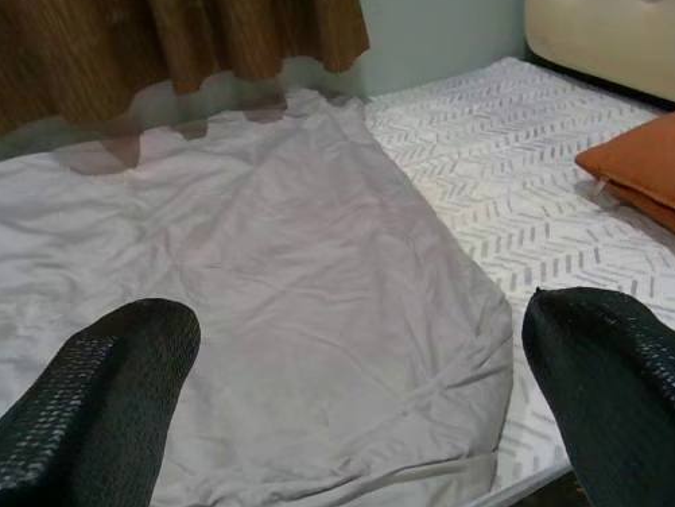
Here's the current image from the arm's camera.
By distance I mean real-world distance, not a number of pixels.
distance the spot at pixel x=469, y=455 to the spot at pixel x=594, y=453	33.2 cm
the spot at pixel x=549, y=107 depth value	92.8 cm
the spot at pixel x=575, y=422 distance from lens	8.4 cm
estimated 3D distance, the spot at pixel x=549, y=107 to the spot at pixel x=535, y=411	64.4 cm
